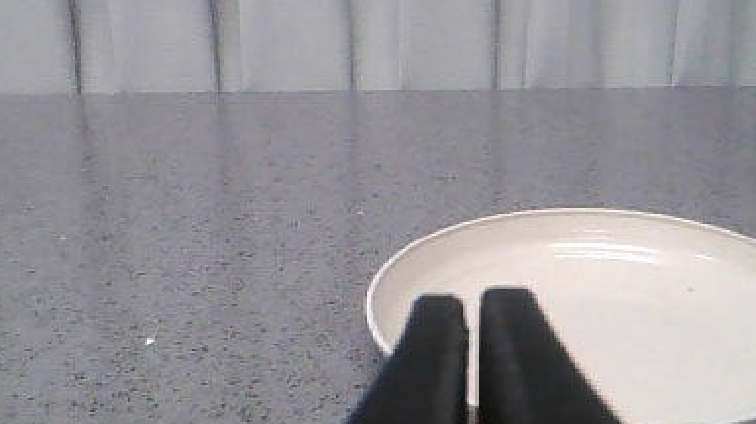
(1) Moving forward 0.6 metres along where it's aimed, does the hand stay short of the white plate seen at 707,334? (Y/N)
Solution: N.
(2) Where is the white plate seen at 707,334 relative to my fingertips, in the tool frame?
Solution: Move the gripper 0.105 metres right, 0.170 metres down and 0.247 metres forward.
